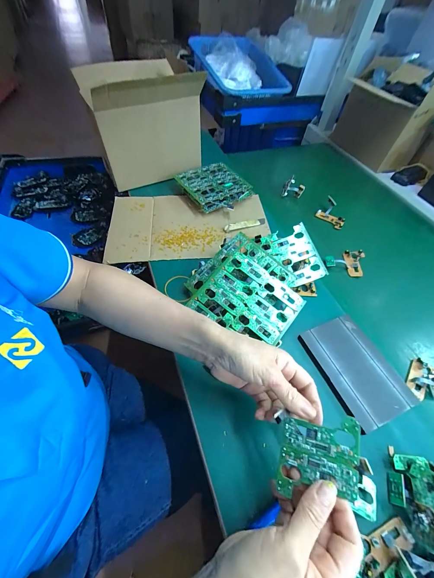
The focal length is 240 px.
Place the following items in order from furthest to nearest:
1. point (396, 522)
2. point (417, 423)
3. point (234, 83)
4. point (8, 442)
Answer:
point (234, 83) → point (417, 423) → point (396, 522) → point (8, 442)

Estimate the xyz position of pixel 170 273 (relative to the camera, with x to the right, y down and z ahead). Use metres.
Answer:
(-0.089, -0.030, 0.465)

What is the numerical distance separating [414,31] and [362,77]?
6.78 inches

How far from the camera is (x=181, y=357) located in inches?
14.46

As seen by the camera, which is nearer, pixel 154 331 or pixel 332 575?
pixel 332 575

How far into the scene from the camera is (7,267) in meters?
0.219

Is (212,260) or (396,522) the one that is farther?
(212,260)

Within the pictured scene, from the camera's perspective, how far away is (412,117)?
573 mm

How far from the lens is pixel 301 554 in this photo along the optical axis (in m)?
0.175

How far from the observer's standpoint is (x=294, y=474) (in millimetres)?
229

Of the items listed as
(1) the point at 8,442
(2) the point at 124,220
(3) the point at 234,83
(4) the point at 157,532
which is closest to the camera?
(1) the point at 8,442

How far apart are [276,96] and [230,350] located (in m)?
0.936

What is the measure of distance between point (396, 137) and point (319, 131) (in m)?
0.336

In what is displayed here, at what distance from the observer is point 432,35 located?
0.632 m

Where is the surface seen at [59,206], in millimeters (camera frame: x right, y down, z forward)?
(-536, -282, 828)

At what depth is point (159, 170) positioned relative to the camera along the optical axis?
68.6 cm

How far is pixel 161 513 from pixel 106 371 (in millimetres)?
245

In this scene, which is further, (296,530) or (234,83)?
(234,83)

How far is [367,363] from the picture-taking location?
35.8 cm

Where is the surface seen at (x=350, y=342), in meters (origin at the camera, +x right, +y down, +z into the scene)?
(0.208, 0.083, 0.378)

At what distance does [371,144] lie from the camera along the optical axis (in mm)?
742

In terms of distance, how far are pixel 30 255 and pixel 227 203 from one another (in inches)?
16.57

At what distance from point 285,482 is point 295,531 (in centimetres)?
4.1
